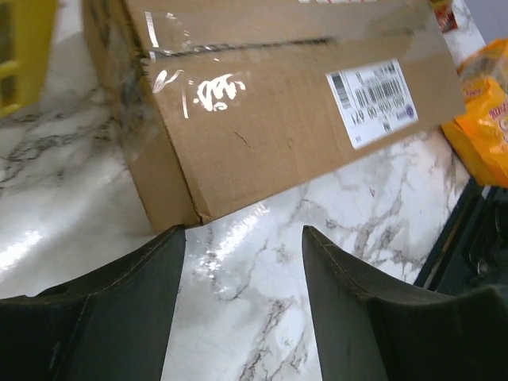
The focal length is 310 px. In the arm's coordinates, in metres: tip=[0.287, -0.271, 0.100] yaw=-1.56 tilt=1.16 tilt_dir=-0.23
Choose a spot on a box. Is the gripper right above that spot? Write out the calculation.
Box: at (242, 99)
Where the gripper would land: (189, 243)
Error right in the image ≈ -0.007 m (as if seen from straight overhead; perspective puts the point's pixel right of the landing spot)
Error up in the image ≈ 0.062 m
Image right, in the arm's axes = (cos(yaw), sin(yaw)) = (cos(-1.56), sin(-1.56)) = (0.011, -1.000)
Image up, in the arm's axes = (-sin(yaw), cos(yaw)) = (1.000, 0.011)
Move = error right × image right + error up × image up = -0.007 × (0.011, -1.000) + 0.062 × (1.000, 0.011) = (0.062, 0.008) m
Target = tip + move = (0.287, -0.271) + (0.062, 0.008) = (0.349, -0.263) m
Length of the move = √(0.062² + 0.008²) = 0.063 m
Lined up (within 0.02 m)? 0.063 ≥ 0.02, so no
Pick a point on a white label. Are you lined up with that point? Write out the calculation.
White label: at (373, 97)
Where the gripper would land: (189, 243)
Error right in the image ≈ 0.083 m
Error up in the image ≈ 0.088 m
Image right, in the arm's axes = (cos(yaw), sin(yaw)) = (cos(-1.56), sin(-1.56)) = (0.011, -1.000)
Image up, in the arm's axes = (-sin(yaw), cos(yaw)) = (1.000, 0.011)
Move = error right × image right + error up × image up = 0.083 × (0.011, -1.000) + 0.088 × (1.000, 0.011) = (0.089, -0.082) m
Target = tip + move = (0.287, -0.271) + (0.089, -0.082) = (0.376, -0.353) m
Length of the move = √(0.089² + (-0.082)²) = 0.121 m
Lined up (within 0.02 m)? 0.121 ≥ 0.02, so no
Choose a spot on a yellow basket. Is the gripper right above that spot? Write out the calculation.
Yellow basket: at (25, 19)
Where the gripper would land: (189, 243)
Error right in the image ≈ -0.092 m
Error up in the image ≈ 0.068 m
Image right, in the arm's axes = (cos(yaw), sin(yaw)) = (cos(-1.56), sin(-1.56)) = (0.011, -1.000)
Image up, in the arm's axes = (-sin(yaw), cos(yaw)) = (1.000, 0.011)
Move = error right × image right + error up × image up = -0.092 × (0.011, -1.000) + 0.068 × (1.000, 0.011) = (0.067, 0.093) m
Target = tip + move = (0.287, -0.271) + (0.067, 0.093) = (0.354, -0.178) m
Length of the move = √(0.067² + 0.093²) = 0.115 m
Lined up (within 0.02 m)? 0.115 ≥ 0.02, so no
